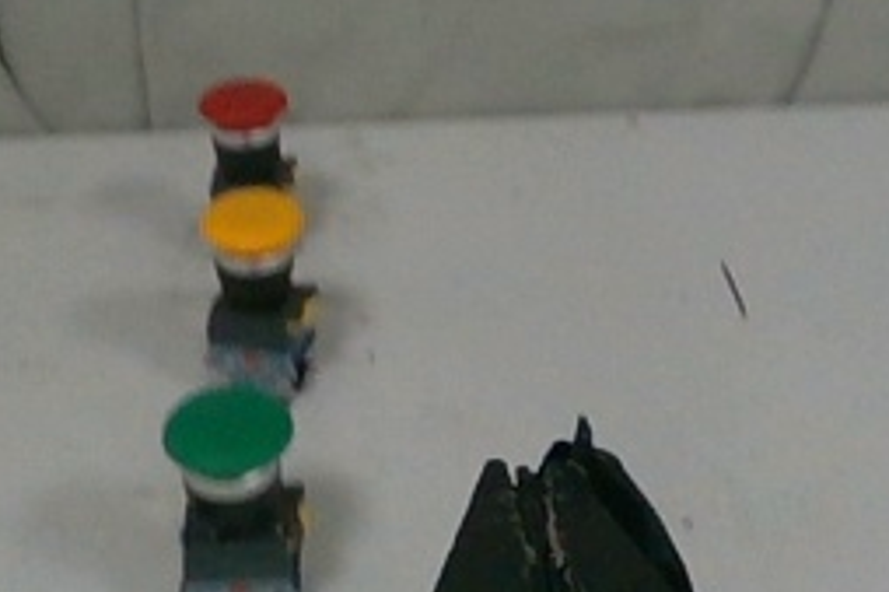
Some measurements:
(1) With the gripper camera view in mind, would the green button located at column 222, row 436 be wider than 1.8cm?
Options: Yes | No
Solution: Yes
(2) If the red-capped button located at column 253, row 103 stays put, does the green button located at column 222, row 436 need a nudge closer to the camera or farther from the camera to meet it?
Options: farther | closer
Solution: farther
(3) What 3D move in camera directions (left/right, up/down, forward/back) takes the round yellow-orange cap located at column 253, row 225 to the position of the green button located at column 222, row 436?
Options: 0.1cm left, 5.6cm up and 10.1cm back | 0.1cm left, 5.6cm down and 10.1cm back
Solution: 0.1cm left, 5.6cm down and 10.1cm back
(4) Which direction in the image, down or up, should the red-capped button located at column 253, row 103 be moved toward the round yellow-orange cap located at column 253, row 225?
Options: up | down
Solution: down
